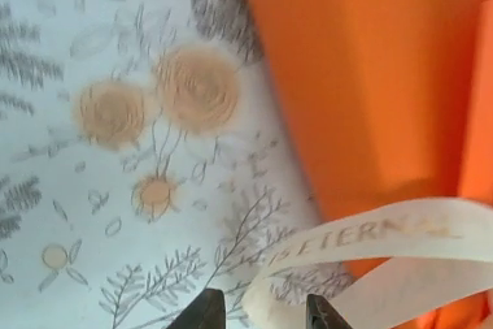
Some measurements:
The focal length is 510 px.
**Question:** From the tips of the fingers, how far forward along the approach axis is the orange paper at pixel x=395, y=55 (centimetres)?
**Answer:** 9cm

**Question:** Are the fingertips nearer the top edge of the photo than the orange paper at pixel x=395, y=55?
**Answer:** No

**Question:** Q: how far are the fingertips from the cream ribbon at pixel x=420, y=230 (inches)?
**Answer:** 3in

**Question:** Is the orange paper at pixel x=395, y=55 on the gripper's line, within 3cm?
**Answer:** No

